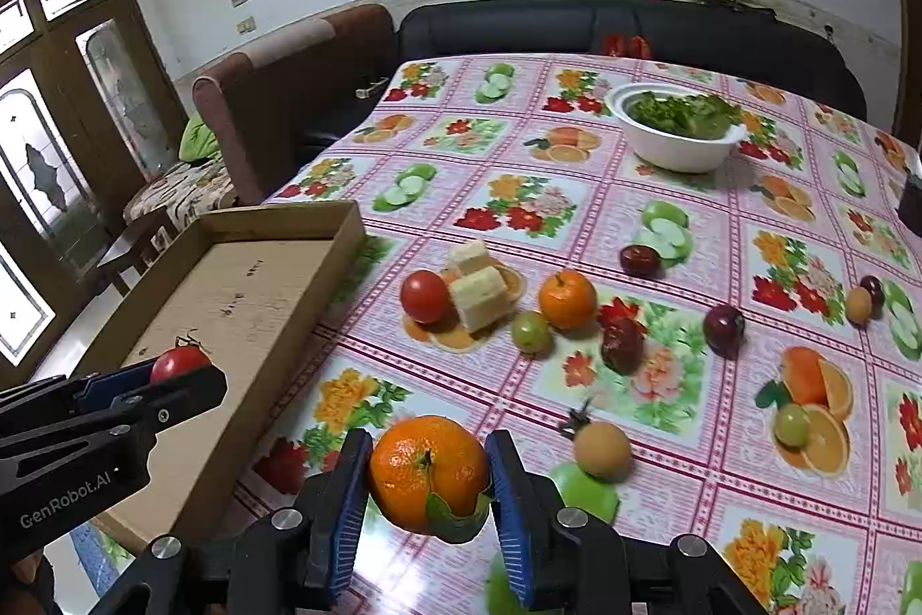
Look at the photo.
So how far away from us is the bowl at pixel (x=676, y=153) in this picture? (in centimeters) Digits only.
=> 29.5
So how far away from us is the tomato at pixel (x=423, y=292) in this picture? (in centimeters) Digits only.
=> 25.7
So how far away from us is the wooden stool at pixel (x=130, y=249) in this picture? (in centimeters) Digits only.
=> 139.6
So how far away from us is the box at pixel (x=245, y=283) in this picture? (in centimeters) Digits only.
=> 33.9
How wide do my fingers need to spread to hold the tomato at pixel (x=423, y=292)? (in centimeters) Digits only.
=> 3.0
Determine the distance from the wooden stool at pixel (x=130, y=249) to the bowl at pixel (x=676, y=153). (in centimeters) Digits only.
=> 185.3
